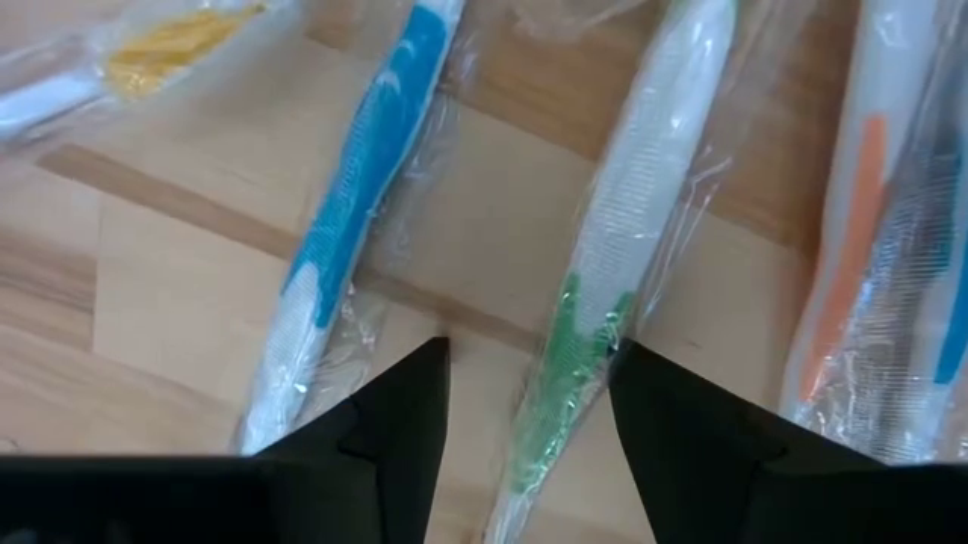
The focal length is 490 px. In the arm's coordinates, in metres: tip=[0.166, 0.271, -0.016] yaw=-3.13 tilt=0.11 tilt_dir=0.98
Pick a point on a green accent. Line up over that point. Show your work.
Green accent: at (566, 386)
Going straight down, the gripper lands at: (532, 357)
Error right in the picture ≈ 0.007 m
Error up in the picture ≈ -0.004 m
Picture right, in the arm's axes = (cos(yaw), sin(yaw)) = (cos(-3.13), sin(-3.13)) = (-1.000, -0.012)
Picture up, in the arm's axes = (-sin(yaw), cos(yaw)) = (0.012, -1.000)
Move = error right × picture right + error up × picture up = 0.007 × (-1.000, -0.012) + (-0.004) × (0.012, -1.000) = (-0.007, 0.004) m
New position = tip + move = (0.166, 0.271) + (-0.007, 0.004) = (0.159, 0.275) m
Distance to move = √((-0.007)² + 0.004²) = 0.008 m
Lined up before the move (within 0.02 m)? 0.008 < 0.02, so yes
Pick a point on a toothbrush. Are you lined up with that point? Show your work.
Toothbrush: at (390, 112)
Going straight down, the gripper lands at: (532, 357)
Error right in the picture ≈ -0.026 m
Error up in the picture ≈ 0.052 m
Picture right, in the arm's axes = (cos(yaw), sin(yaw)) = (cos(-3.13), sin(-3.13)) = (-1.000, -0.012)
Picture up, in the arm's axes = (-sin(yaw), cos(yaw)) = (0.012, -1.000)
Move = error right × picture right + error up × picture up = -0.026 × (-1.000, -0.012) + 0.052 × (0.012, -1.000) = (0.027, -0.052) m
New position = tip + move = (0.166, 0.271) + (0.027, -0.052) = (0.193, 0.219) m
Distance to move = √(0.027² + (-0.052)²) = 0.059 m
Lined up (within 0.02 m)? 0.059 ≥ 0.02, so no
